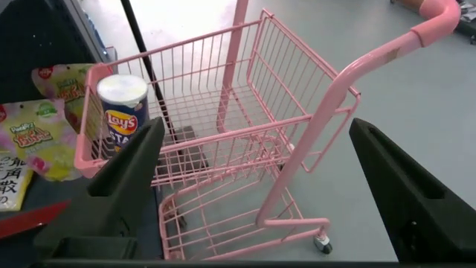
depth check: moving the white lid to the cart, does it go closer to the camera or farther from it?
farther
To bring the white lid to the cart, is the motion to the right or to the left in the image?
right
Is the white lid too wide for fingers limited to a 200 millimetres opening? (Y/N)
N
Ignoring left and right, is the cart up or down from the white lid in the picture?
down
